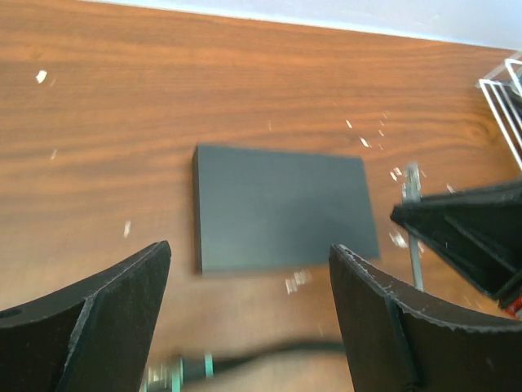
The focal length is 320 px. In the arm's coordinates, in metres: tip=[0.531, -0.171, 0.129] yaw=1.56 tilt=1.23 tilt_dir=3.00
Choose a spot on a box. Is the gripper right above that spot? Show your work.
Box: at (281, 208)
Spot straight below the gripper: (210, 273)
Gap right in the image ≈ 0.054 m
Gap up in the image ≈ 0.055 m
Image right, in the arm's axes = (cos(yaw), sin(yaw)) = (cos(1.56), sin(1.56)) = (0.011, 1.000)
Image up, in the arm's axes = (-sin(yaw), cos(yaw)) = (-1.000, 0.011)
Move = gap right × image right + gap up × image up = 0.054 × (0.011, 1.000) + 0.055 × (-1.000, 0.011) = (-0.054, 0.055) m
New position = tip + move = (0.531, -0.171) + (-0.054, 0.055) = (0.477, -0.116) m
Length of the move = √((-0.054)² + 0.055²) = 0.077 m
Lined up (within 0.02 m)? 0.077 ≥ 0.02, so no
